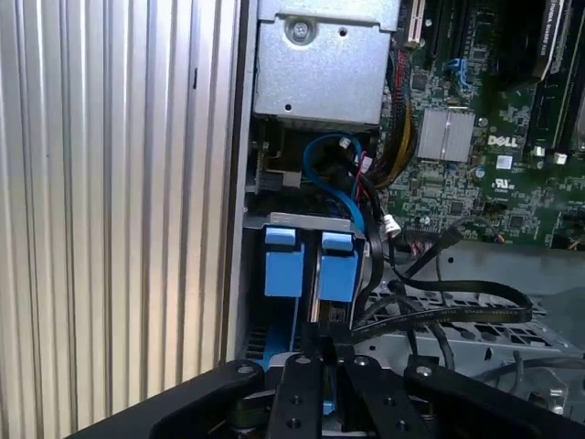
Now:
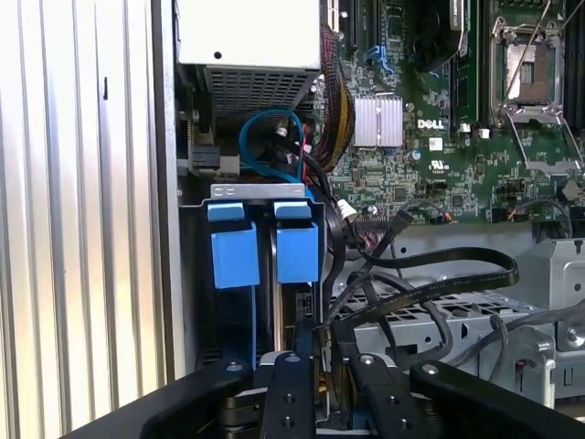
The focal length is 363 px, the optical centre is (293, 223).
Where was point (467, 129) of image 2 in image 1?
[541, 153]
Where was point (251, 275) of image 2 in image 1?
[295, 288]
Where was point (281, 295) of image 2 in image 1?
[317, 307]
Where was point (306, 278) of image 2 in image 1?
[341, 298]
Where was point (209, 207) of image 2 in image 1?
[267, 231]
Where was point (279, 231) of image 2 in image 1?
[323, 258]
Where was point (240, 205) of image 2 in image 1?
[293, 232]
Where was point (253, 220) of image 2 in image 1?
[303, 242]
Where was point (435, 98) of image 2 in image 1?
[513, 114]
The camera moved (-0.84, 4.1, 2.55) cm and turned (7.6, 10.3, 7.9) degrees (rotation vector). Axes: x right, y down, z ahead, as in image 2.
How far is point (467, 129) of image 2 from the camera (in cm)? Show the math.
Match in image 1: (541, 153)
Lens distortion: small
Corrected for the turn = (541, 153) rotated by (-7.6, -10.3, -7.9) degrees = (444, 181)
Disparity in y = 181 − 129 = 52 px
Pixels from centre = 181 − 223 = -42 px
Depth = (focal length × move down − pixels from centre × move ahead) ÷ disparity = (363 × 4.1 − (-42) × 2.55) ÷ 52 = (1488.3 − (-107.1)) ÷ 52 = 1595.4 ÷ 52 = 30.7 cm
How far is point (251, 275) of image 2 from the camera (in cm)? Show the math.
Match in image 1: (295, 288)
Lens distortion: small
Corrected for the turn = (295, 288) rotated by (-7.6, -10.3, -7.9) degrees = (241, 344)
Disparity in y = 344 − 275 = 69 px
Pixels from centre = 344 − 223 = 121 px
Depth = (focal length × move down − pixels from centre × move ahead) ÷ disparity = (363 × 4.1 − 121 × 2.55) ÷ 69 = (1488.3 − 308.55) ÷ 69 = 1179.75 ÷ 69 = 17.1 cm
